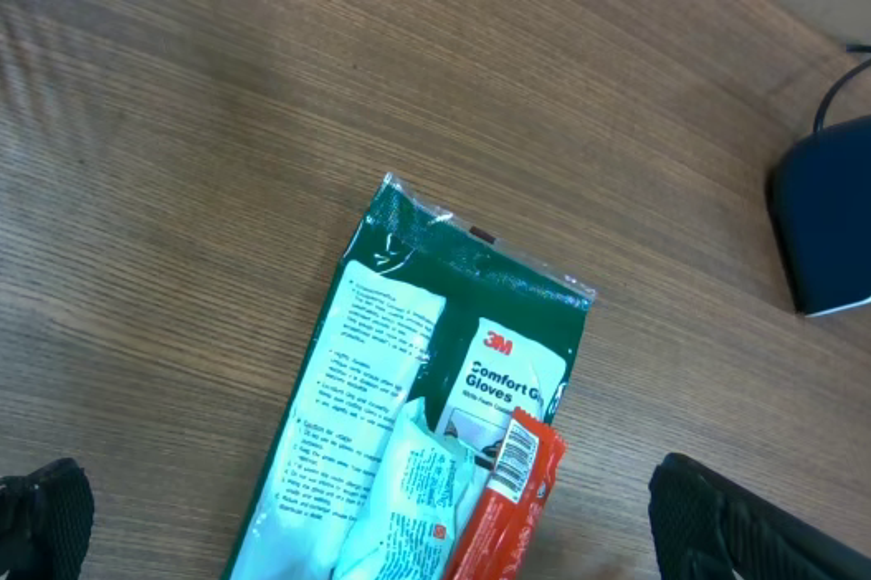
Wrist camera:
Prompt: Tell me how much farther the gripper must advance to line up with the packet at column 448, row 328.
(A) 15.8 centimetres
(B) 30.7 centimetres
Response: A

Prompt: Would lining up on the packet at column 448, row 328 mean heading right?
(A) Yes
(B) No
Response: A

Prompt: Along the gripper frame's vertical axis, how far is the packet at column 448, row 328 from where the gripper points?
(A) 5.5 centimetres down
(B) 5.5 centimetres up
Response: A

